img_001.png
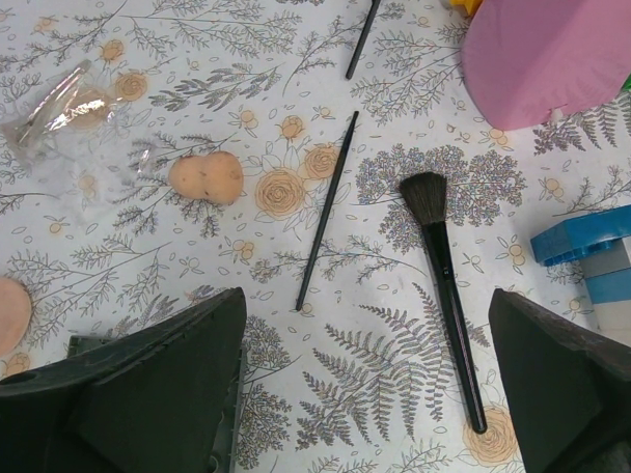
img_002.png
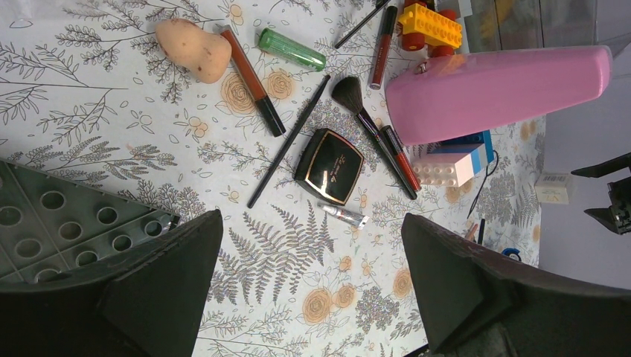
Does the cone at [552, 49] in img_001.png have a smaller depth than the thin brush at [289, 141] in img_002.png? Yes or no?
Yes.
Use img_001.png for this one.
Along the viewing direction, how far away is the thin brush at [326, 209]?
34.4 cm.
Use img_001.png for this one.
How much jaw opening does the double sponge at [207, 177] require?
3.2 cm.
